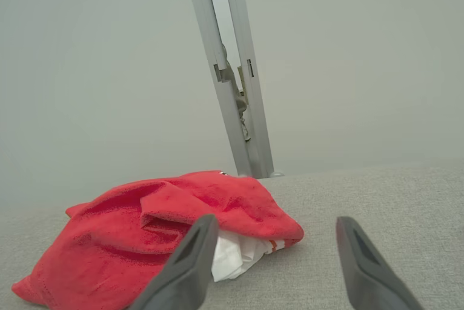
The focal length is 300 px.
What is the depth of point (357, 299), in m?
0.085
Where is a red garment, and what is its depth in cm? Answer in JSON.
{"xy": [150, 237], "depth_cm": 23.7}
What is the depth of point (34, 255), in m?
0.352
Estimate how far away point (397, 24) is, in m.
0.574
